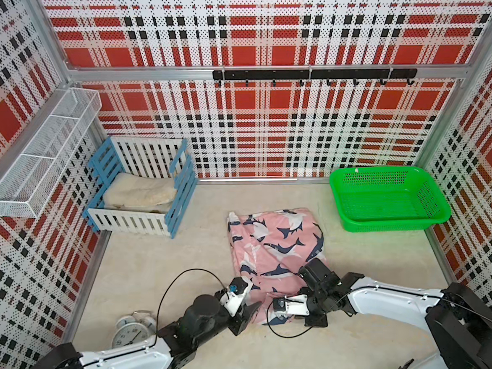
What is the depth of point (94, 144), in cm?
108.0
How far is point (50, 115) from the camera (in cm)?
80.5
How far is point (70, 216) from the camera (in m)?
0.956
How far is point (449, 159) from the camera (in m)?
1.045
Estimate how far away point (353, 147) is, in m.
1.182
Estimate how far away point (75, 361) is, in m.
0.470
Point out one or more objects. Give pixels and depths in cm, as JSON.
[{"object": "pink shark print shorts", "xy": [270, 249], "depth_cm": 103.2}, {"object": "beige folded towel", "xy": [125, 190], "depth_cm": 114.0}, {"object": "white twin bell alarm clock", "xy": [134, 328], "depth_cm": 83.2}, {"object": "blue and white slatted crate", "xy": [140, 184], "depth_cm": 117.5}, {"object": "green plastic basket", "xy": [377, 199], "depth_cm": 118.3}, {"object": "white wire mesh shelf", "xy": [27, 184], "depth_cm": 70.5}]
